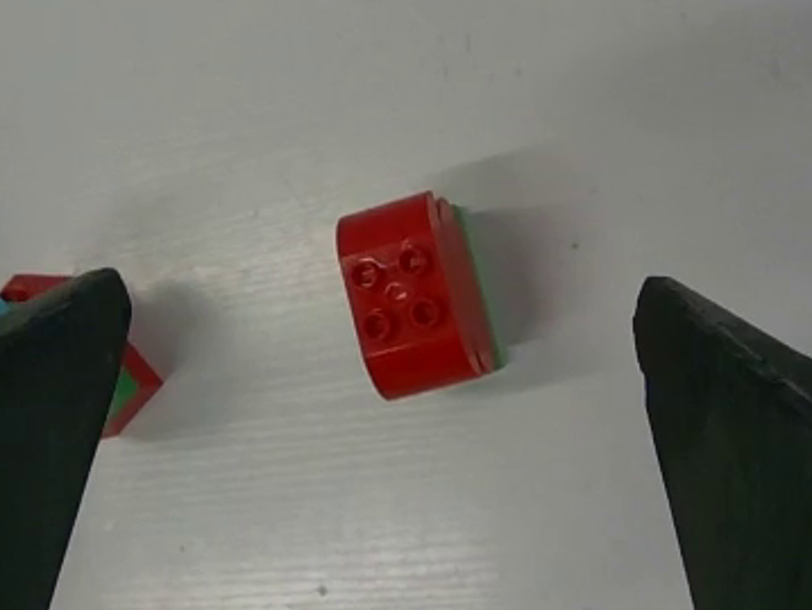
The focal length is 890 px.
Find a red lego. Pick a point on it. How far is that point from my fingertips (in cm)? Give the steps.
Where the fingertips would meet: at (376, 296), depth ≈ 14.9 cm
Red lego: at (423, 325), depth ≈ 27.3 cm
Forward = object depth - fingertip depth = 27.3 - 14.9 = 12.4 cm
Right of the fingertips ≈ 1.0 cm
Down from the fingertips ≈ 2.4 cm
Straight-line distance = sqrt(forward^2 + right^2 + down^2) = sqrt(12.4^2 + 1.0^2 + 2.4^2) = 12.7 cm
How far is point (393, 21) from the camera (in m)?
0.361
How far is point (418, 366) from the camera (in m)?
0.276
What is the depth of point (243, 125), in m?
0.371
